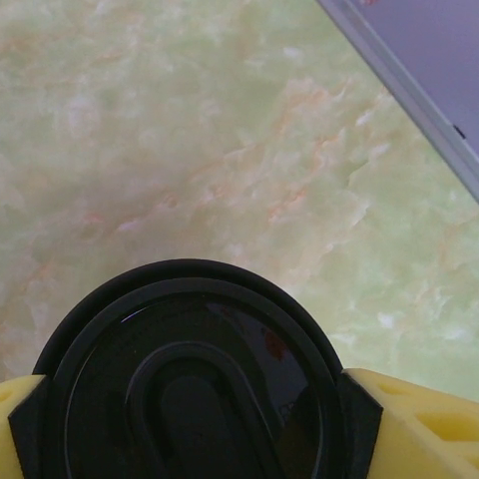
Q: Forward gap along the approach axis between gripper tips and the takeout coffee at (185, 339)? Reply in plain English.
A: Moving straight along its axis, the tool tip reaches the level of the takeout coffee at (185, 339) after 0.7 cm.
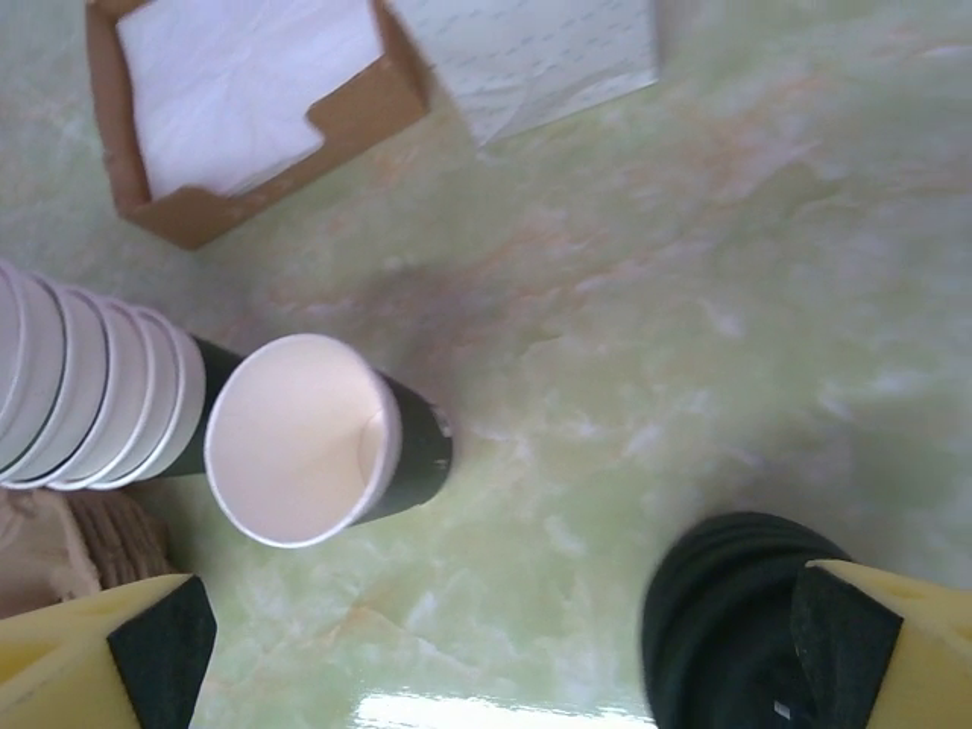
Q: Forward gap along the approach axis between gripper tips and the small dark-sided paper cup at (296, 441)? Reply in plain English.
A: Moving straight along its axis, the tool tip reaches the level of the small dark-sided paper cup at (296, 441) after 18.7 cm.
